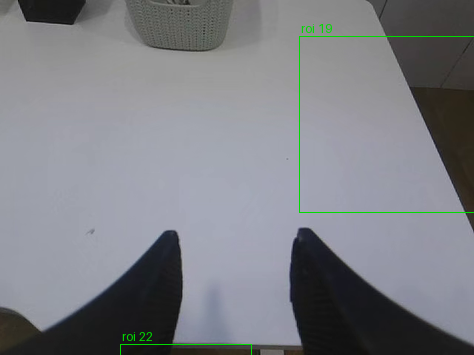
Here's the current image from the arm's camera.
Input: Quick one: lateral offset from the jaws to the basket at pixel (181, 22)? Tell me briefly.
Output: Maybe 64 millimetres left.
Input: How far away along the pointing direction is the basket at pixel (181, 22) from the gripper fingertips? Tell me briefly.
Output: About 428 millimetres, forward only.
